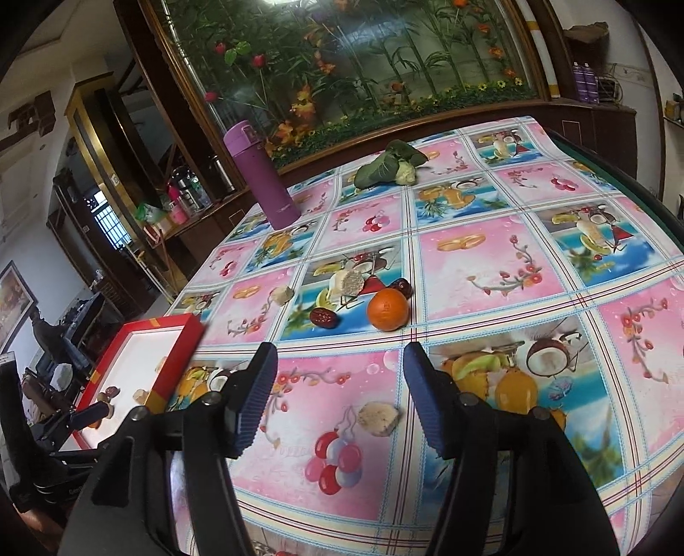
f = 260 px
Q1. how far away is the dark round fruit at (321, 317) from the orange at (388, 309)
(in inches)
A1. 2.7 inches

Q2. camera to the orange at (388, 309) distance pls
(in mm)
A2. 191 millimetres

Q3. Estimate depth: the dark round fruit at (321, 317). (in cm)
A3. 23.4 centimetres

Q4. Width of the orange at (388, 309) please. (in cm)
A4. 3.2 centimetres

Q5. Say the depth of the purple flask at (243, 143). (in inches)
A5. 15.5 inches

